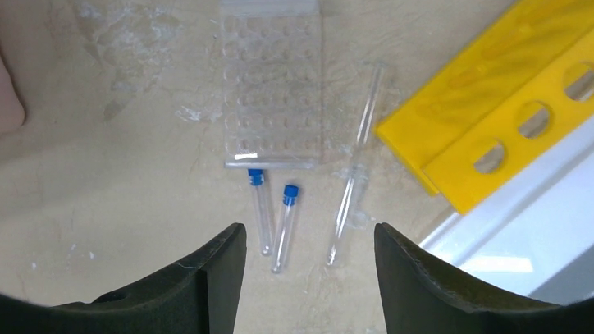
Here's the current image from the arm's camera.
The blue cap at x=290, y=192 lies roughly 0.17 m from the fingertips.
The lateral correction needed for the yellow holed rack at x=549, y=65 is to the right.
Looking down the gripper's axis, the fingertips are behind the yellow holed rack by 0.10 m.
